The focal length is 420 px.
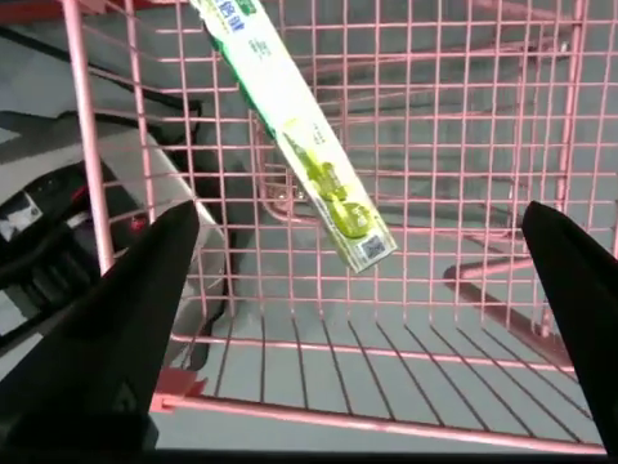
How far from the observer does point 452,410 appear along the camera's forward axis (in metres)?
1.05

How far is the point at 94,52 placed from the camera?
0.92 m

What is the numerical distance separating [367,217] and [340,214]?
0.066 ft

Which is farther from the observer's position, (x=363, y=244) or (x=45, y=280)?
(x=45, y=280)

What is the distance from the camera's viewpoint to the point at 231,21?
0.937ft

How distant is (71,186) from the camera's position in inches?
30.68

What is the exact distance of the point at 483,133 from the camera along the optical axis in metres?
0.93

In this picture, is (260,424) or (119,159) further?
(260,424)

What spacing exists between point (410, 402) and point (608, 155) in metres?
0.75

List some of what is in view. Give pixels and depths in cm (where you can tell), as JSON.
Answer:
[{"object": "pink wire cart", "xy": [496, 193]}, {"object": "green-and-white toothpaste box", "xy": [300, 129], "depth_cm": 29.5}]

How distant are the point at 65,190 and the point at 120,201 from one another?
11.2 centimetres

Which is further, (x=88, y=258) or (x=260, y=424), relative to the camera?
(x=260, y=424)

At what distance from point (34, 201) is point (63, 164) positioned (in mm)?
114

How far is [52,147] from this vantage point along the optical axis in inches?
28.85

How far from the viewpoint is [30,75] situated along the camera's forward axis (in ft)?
3.06

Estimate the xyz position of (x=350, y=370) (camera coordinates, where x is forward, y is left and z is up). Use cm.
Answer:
(106.1, -10.5, -35.5)

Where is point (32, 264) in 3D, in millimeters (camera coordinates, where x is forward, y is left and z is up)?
(734, 474, -57)

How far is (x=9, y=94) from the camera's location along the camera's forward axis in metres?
0.95
